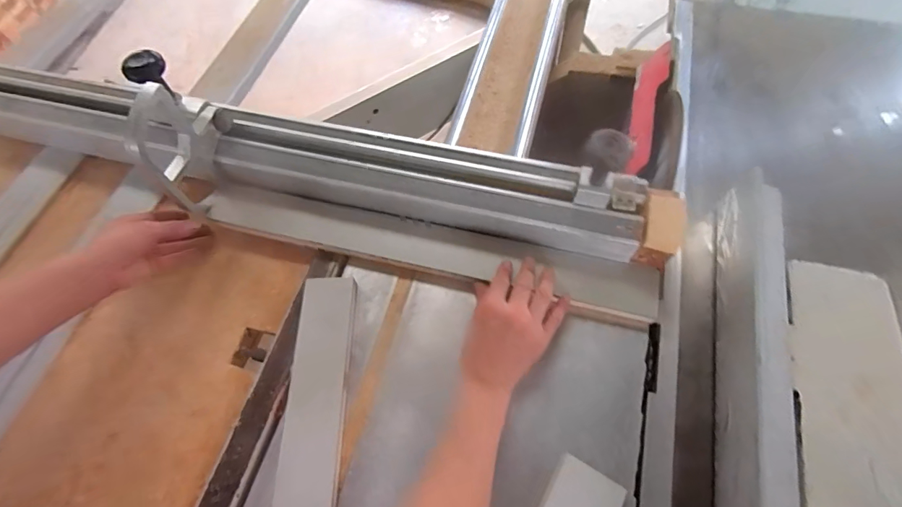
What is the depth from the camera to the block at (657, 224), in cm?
51.2
